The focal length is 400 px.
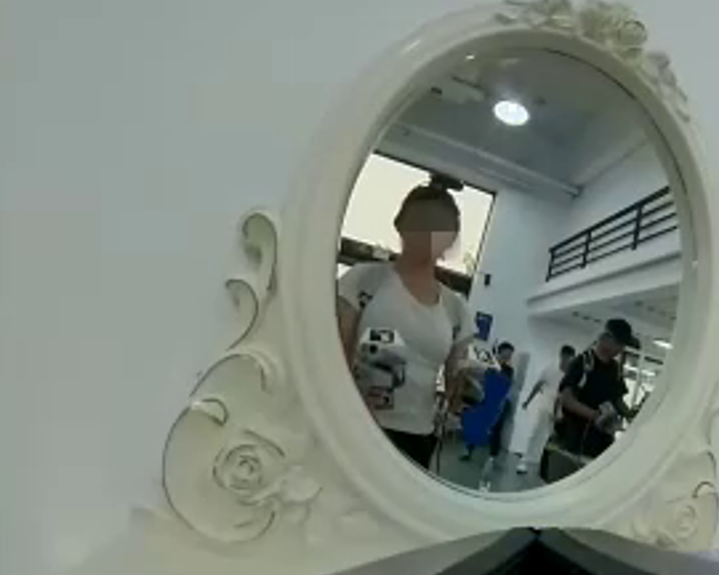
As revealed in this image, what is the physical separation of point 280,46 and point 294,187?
16.4 centimetres

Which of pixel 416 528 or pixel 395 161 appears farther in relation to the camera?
pixel 395 161

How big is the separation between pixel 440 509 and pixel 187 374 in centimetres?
26.7

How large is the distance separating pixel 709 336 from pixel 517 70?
0.43m

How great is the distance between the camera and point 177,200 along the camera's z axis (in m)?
0.40

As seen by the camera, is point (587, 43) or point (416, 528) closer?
point (416, 528)

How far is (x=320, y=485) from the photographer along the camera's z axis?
36.3 cm

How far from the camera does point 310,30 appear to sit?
16.77 inches

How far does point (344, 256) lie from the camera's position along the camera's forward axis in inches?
15.56

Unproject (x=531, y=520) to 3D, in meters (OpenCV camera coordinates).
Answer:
(0.163, 0.248, 0.351)

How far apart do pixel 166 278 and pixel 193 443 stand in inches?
5.85

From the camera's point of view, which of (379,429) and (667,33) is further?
(667,33)

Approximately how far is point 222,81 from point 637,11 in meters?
0.58

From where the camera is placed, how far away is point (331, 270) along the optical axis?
38.9 centimetres

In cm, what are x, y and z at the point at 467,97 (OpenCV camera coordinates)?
(11.3, -22.9, 45.1)

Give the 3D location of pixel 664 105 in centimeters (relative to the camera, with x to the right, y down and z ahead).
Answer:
(37.6, -26.3, 40.6)

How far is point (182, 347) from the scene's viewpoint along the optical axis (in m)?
0.39

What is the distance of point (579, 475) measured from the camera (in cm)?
37.3

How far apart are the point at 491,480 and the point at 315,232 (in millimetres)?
308

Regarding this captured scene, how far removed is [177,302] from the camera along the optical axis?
39.0cm

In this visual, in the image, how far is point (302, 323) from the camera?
0.38 m
